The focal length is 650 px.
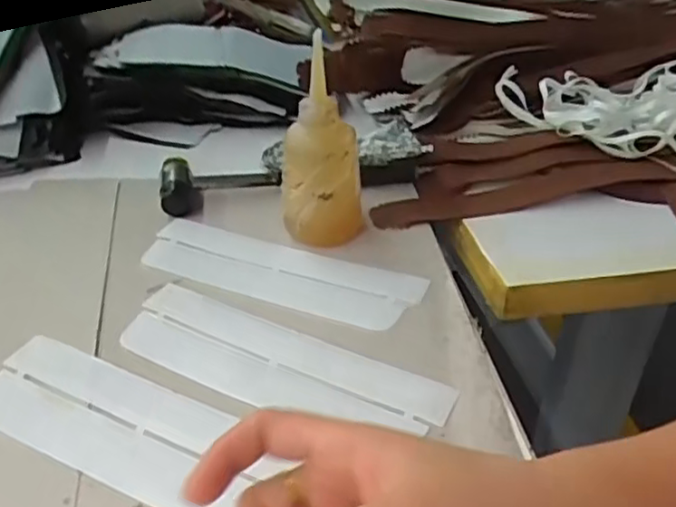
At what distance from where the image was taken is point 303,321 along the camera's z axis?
1.485ft

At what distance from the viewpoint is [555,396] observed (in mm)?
1218

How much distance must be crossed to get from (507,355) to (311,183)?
2.537 feet

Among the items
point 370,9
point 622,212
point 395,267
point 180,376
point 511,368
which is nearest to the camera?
point 180,376

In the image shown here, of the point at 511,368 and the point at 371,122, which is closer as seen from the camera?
the point at 371,122

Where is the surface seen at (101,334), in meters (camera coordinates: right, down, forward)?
(-0.160, 0.055, 0.438)

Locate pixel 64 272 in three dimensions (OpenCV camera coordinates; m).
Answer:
(-0.203, 0.014, 0.483)

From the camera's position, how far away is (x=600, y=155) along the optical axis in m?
0.648

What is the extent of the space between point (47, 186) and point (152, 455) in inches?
12.90

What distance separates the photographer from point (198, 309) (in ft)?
1.524

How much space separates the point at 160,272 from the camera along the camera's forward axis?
500 millimetres

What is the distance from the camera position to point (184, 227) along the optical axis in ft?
1.802

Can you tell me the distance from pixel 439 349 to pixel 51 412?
0.245m

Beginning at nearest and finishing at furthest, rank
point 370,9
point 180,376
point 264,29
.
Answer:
point 180,376
point 370,9
point 264,29

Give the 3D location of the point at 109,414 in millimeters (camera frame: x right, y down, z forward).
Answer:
(-136, 96, 387)

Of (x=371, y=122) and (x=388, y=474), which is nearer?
(x=388, y=474)

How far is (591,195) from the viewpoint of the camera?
23.46 inches

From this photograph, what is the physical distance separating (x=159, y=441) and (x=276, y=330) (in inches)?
4.35

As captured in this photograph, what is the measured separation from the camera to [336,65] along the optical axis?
2.430ft

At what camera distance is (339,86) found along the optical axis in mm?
776

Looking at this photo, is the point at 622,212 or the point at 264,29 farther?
the point at 264,29

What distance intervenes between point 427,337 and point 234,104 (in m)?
0.383

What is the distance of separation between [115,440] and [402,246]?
0.880 feet
